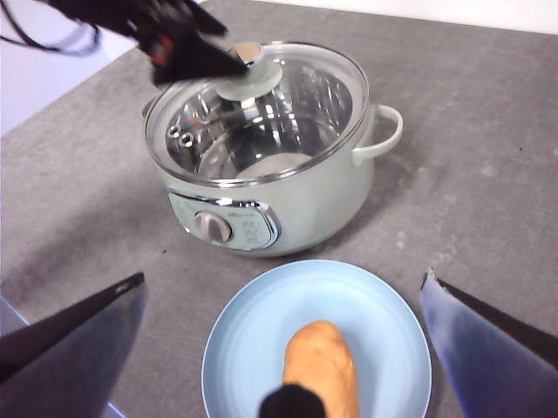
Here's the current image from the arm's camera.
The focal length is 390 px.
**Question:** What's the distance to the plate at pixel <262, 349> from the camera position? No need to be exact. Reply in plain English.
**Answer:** The plate at pixel <262, 349> sits 381 millimetres from the camera.

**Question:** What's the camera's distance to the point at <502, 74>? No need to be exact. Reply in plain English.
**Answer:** Looking through the camera, the point at <502, 74> is about 585 millimetres away.

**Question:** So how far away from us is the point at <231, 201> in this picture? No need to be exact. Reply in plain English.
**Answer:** The point at <231, 201> lies at roughly 361 millimetres from the camera.

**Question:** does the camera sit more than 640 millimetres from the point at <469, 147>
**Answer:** no

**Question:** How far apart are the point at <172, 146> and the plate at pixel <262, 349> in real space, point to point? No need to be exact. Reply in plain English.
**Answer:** The plate at pixel <262, 349> lies at a distance from the point at <172, 146> of about 233 millimetres.

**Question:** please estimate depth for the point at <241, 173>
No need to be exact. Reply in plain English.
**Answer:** In this image, the depth of the point at <241, 173> is roughly 525 millimetres.

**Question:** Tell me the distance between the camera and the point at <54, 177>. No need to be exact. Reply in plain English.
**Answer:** Along the camera's viewing axis, the point at <54, 177> is 626 millimetres out.

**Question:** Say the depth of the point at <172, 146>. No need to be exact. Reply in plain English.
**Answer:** The point at <172, 146> appears at a camera distance of 428 millimetres.

